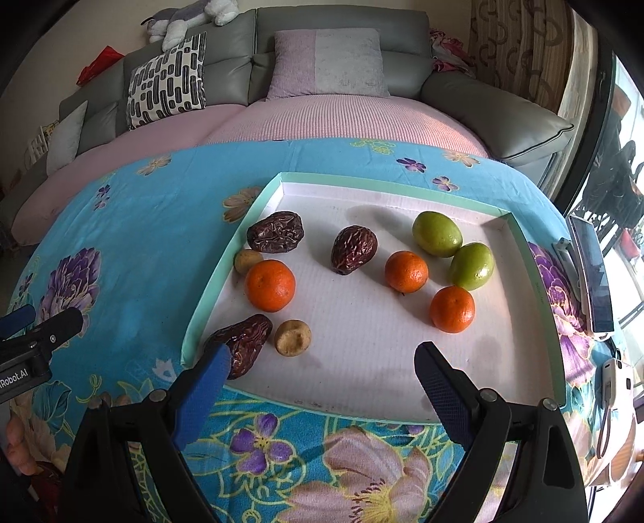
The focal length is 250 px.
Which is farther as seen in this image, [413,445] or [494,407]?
[413,445]

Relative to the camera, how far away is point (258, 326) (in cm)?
16.6

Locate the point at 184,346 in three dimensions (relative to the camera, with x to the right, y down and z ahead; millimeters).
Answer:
(-93, 48, 145)

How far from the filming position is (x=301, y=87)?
62.6 centimetres

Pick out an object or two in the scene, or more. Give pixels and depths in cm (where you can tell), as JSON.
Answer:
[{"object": "small tan fruit", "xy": [248, 260], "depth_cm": 19.6}, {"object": "blue floral cloth", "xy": [141, 225], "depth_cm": 27.4}, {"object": "phone", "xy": [592, 274]}, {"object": "grey sofa", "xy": [338, 24]}, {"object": "tray", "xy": [226, 262], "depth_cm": 19.5}]

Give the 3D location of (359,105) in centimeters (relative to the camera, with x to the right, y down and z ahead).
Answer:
(10.1, -45.5, 53.5)

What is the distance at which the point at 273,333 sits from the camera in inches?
7.13

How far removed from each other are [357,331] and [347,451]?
89 mm

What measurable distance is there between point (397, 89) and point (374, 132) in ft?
1.832

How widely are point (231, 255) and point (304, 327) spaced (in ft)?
0.302

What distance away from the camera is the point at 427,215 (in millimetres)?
212

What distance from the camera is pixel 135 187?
342 mm

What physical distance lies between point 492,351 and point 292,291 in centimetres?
17.4

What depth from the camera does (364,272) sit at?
21.4cm

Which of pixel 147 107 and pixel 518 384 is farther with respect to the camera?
pixel 147 107

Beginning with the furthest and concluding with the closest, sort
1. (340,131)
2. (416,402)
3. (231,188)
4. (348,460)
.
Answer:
1. (340,131)
2. (231,188)
3. (416,402)
4. (348,460)

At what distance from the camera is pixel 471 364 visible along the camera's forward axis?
15.9 cm

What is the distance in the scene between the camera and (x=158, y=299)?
0.201 m
